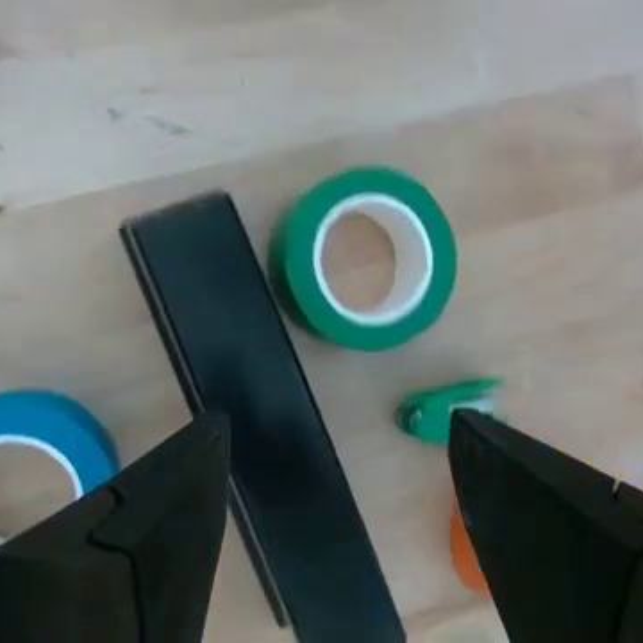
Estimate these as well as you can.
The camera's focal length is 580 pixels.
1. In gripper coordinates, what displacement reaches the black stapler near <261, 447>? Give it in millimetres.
In gripper coordinates, the offset from the fingertips to the black stapler near <261, 447> is 16 mm left, 32 mm down and 44 mm forward.
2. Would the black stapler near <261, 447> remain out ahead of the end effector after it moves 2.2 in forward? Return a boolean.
false
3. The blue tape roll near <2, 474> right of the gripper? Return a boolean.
false
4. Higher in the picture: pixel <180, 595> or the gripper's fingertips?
The gripper's fingertips are higher in the picture.
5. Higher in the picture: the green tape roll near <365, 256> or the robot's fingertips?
In the picture, the green tape roll near <365, 256> appears higher than the robot's fingertips.
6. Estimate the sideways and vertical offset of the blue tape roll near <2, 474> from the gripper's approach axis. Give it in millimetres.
The gripper should go 102 mm left and 54 mm down.
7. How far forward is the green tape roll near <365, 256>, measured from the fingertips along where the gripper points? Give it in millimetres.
117 mm in the pointing direction.
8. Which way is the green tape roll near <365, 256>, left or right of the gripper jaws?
Going by the photo, right.
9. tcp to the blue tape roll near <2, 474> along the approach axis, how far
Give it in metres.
About 0.063 m along the axis.
